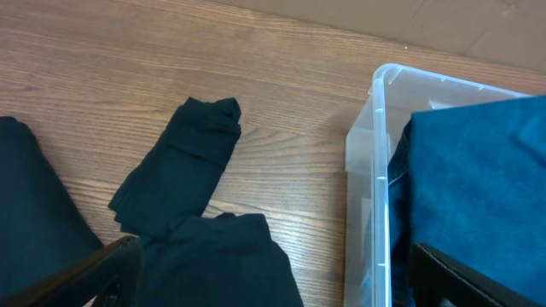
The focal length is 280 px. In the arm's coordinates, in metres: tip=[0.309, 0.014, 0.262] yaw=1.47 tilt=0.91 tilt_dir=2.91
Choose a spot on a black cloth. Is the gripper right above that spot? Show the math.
Black cloth: pixel (48, 239)
Spot straight below the gripper: (238, 274)
Error right in the picture: about -0.196 m
Error up in the picture: about 0.029 m
Picture right, in the arm's axes = (cos(yaw), sin(yaw)) = (cos(1.47), sin(1.47)) = (0.101, 0.995)
Picture up, in the arm's axes = (-sin(yaw), cos(yaw)) = (-0.995, 0.101)
Move = error right * picture right + error up * picture up = -0.196 * (0.101, 0.995) + 0.029 * (-0.995, 0.101) = (-0.049, -0.192) m
Goal = tip + move = (0.309, 0.014) + (-0.049, -0.192) = (0.260, -0.178) m
Length of the move = sqrt((-0.049)^2 + (-0.192)^2) = 0.198 m
Lined up (within 0.02 m)? 0.198 >= 0.02, so no
